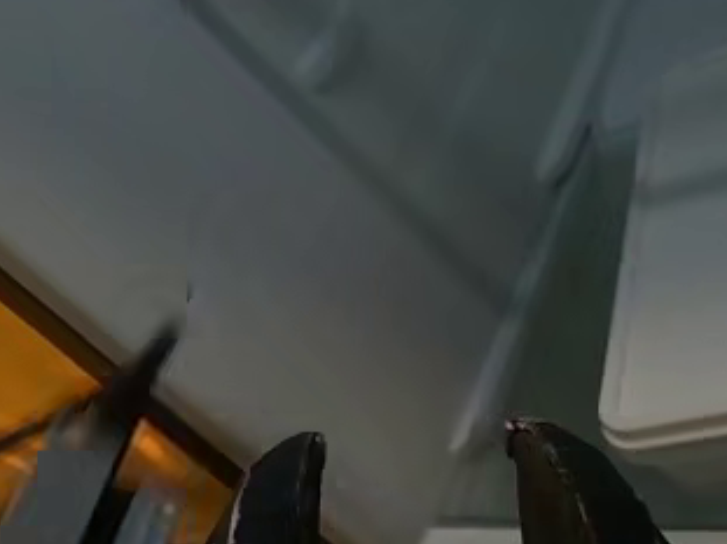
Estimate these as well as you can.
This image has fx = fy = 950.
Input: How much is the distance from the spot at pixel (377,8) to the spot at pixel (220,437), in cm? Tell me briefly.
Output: Looks like 20.7 centimeters.
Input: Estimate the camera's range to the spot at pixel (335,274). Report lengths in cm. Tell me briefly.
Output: Somewhere near 39.5 centimeters.
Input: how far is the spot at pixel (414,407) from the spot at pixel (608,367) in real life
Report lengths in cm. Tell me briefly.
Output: Best guess: 11.7 centimeters.
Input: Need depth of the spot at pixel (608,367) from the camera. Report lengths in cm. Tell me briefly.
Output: 31.6 centimeters.
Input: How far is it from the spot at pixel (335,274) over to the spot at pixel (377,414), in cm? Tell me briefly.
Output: Close to 6.2 centimeters.
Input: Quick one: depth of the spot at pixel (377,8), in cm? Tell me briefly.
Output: Around 43.0 centimeters.
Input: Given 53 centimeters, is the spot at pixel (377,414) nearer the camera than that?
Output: yes
